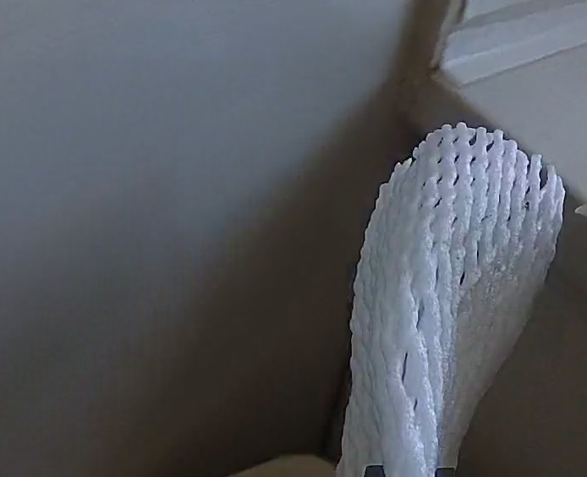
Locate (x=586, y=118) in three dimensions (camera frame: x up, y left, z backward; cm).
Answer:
(7.3, -16.4, -32.4)

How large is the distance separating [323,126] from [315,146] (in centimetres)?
1.1

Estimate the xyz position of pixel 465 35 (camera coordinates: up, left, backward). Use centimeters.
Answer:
(9.9, -7.8, -28.0)

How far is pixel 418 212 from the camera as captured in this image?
14.8 cm

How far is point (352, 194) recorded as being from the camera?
12.84 inches

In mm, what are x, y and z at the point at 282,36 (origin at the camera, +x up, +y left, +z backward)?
(72, 6, -215)

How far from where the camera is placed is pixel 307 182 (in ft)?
0.949

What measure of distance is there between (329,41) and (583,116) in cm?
17.8

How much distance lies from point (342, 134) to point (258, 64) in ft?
0.245

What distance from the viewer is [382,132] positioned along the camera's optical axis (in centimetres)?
30.3

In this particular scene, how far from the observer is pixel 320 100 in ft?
0.834

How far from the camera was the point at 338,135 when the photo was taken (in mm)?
280

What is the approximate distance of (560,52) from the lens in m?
0.361

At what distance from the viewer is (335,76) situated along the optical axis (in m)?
0.250

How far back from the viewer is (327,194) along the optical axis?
1.020ft
